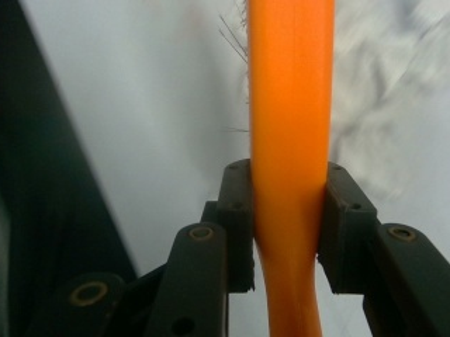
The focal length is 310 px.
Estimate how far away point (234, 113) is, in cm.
21.7
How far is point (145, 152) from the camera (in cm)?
21.3
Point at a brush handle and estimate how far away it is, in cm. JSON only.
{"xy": [288, 141], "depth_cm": 8.3}
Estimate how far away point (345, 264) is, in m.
0.078
